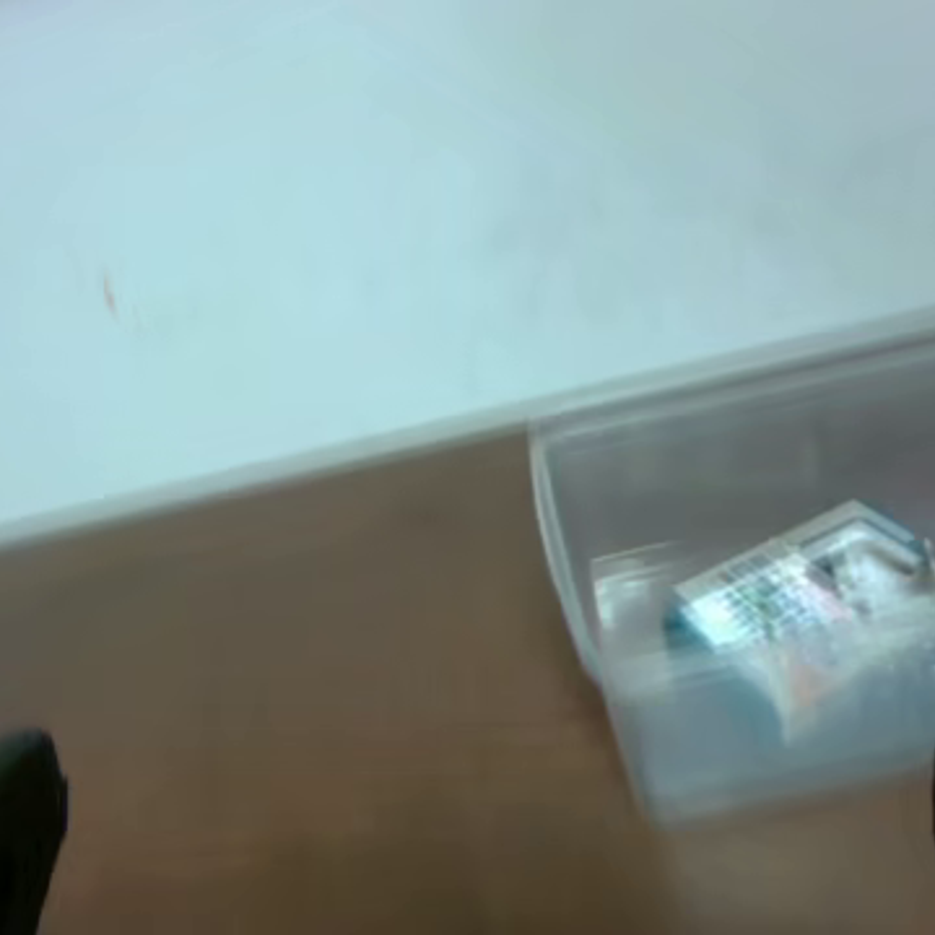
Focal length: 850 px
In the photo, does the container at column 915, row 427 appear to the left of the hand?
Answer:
No
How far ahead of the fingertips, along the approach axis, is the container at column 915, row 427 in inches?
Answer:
13.8
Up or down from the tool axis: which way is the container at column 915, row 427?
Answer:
down
